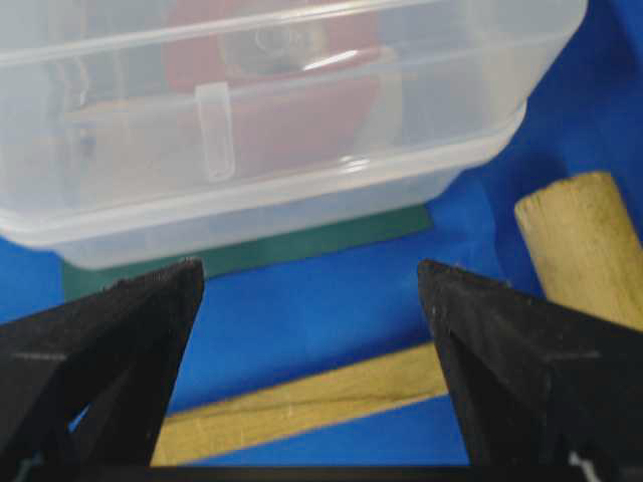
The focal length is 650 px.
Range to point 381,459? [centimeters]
27.6 centimeters
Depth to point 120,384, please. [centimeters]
12.6 centimeters
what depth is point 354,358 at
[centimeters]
29.0 centimeters
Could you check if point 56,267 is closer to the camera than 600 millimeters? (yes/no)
Yes
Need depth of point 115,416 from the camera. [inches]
4.8 inches
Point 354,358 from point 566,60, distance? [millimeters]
191 millimeters
